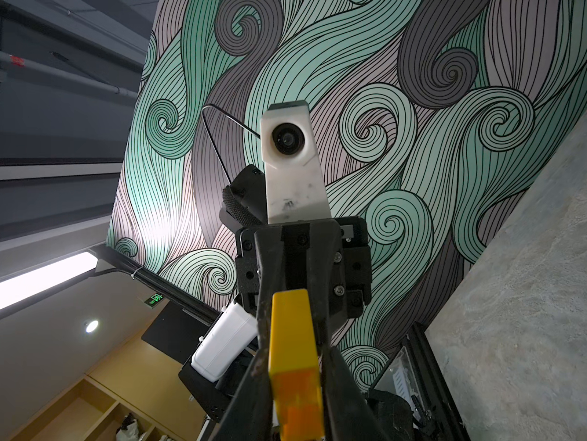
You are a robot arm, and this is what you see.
Operator: distance camera point (158, 100)
Answer in a sentence.
Robot: Along the camera's viewing axis, point (158, 100) is 69.7 cm out.
Operator: In this image, which is closer: point (421, 296) or point (503, 242)? Answer in a sentence.
Robot: Looking at point (421, 296) and point (503, 242), the camera sits closer to point (503, 242).
Operator: What's the depth to point (547, 259)? Answer in a sentence.
Robot: The depth at point (547, 259) is 38.8 cm.
Operator: In the actual world, point (503, 242) is how far from point (421, 296)? Answer in a sentence.
Robot: The segment joining point (503, 242) and point (421, 296) has a length of 21.7 cm.
Operator: Point (558, 67) and point (301, 343): which one is nearer to the camera? Answer in a sentence.
Robot: Looking at point (558, 67) and point (301, 343), the camera sits closer to point (301, 343).
Operator: From the camera, how far is point (211, 199)? Answer in a sentence.
Robot: From the viewpoint of this photo, point (211, 199) is 72.7 cm away.
